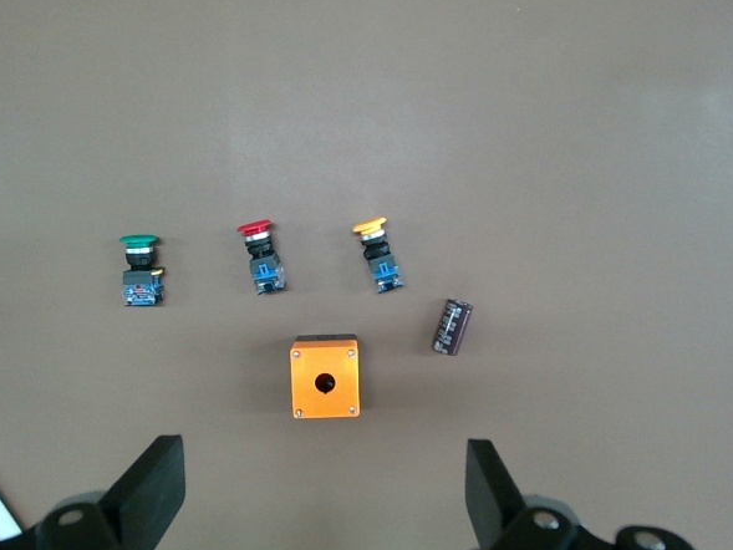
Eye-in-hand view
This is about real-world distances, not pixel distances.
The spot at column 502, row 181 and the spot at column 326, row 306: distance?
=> 9.9 in.
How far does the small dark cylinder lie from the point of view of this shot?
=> 21.8 in.
